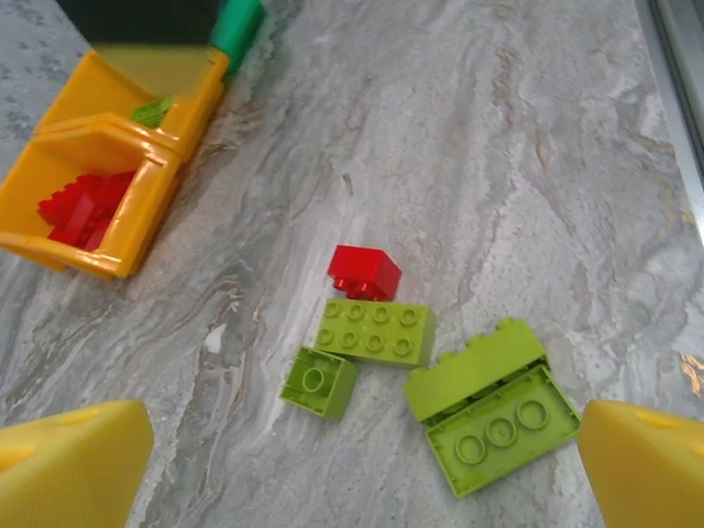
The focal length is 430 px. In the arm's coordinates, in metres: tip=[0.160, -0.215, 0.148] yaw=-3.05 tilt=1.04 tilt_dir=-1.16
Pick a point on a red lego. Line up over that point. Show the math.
Red lego: pixel (363, 272)
Where the gripper would land: (496, 467)
Gap right in the image ≈ -0.053 m
Gap up in the image ≈ 0.099 m
Image right, in the arm's axes = (cos(yaw), sin(yaw)) = (cos(-3.05), sin(-3.05)) = (-0.996, -0.091)
Image up, in the arm's axes = (-sin(yaw), cos(yaw)) = (0.091, -0.996)
Move = gap right × image right + gap up × image up = -0.053 × (-0.996, -0.091) + 0.099 × (0.091, -0.996) = (0.062, -0.094) m
Target = tip + move = (0.160, -0.215) + (0.062, -0.094) = (0.222, -0.309) m
Distance to move = √(0.062² + (-0.094)²) = 0.113 m
Lined up before moving (within 0.02 m)? 0.113 ≥ 0.02, so no
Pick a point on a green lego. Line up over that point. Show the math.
Green lego: pixel (385, 332)
Where the gripper would land: (496, 467)
Gap right in the image ≈ -0.046 m
Gap up in the image ≈ 0.066 m
Image right, in the arm's axes = (cos(yaw), sin(yaw)) = (cos(-3.05), sin(-3.05)) = (-0.996, -0.091)
Image up, in the arm's axes = (-sin(yaw), cos(yaw)) = (0.091, -0.996)
Move = gap right × image right + gap up × image up = -0.046 × (-0.996, -0.091) + 0.066 × (0.091, -0.996) = (0.052, -0.062) m
Target = tip + move = (0.160, -0.215) + (0.052, -0.062) = (0.212, -0.277) m
Distance to move = √(0.052² + (-0.062)²) = 0.081 m
Lined up before moving (within 0.02 m)? 0.081 ≥ 0.02, so no
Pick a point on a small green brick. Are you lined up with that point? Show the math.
Small green brick: pixel (526, 418)
Where the gripper would land: (496, 467)
Gap right in the image ≈ 0.016 m
Gap up in the image ≈ 0.020 m
Image right, in the arm's axes = (cos(yaw), sin(yaw)) = (cos(-3.05), sin(-3.05)) = (-0.996, -0.091)
Image up, in the arm's axes = (-sin(yaw), cos(yaw)) = (0.091, -0.996)
Move = gap right × image right + gap up × image up = 0.016 × (-0.996, -0.091) + 0.020 × (0.091, -0.996) = (-0.014, -0.021) m
Target = tip + move = (0.160, -0.215) + (-0.014, -0.021) = (0.146, -0.236) m
Distance to move = √((-0.014)² + (-0.021)²) = 0.025 m
Lined up (within 0.02 m)? 0.025 ≥ 0.02, so no
